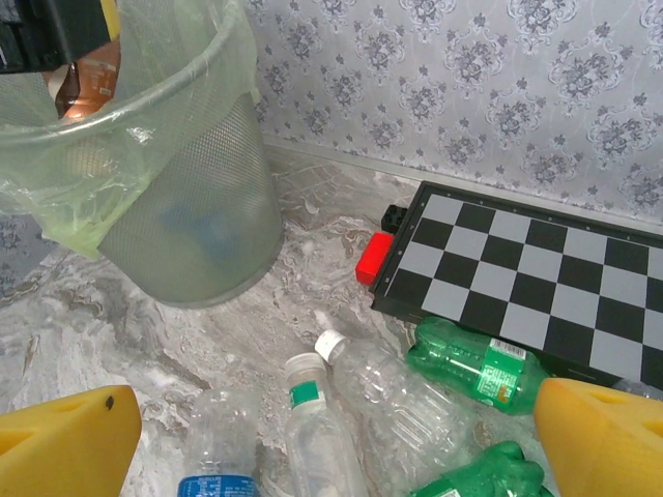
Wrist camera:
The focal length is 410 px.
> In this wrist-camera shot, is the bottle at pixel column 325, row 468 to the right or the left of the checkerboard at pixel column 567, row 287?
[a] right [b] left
b
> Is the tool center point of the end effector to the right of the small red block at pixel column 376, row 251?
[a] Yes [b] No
b
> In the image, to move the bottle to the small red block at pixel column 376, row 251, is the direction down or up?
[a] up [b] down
a
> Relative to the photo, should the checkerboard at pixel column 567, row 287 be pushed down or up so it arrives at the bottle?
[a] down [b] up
a
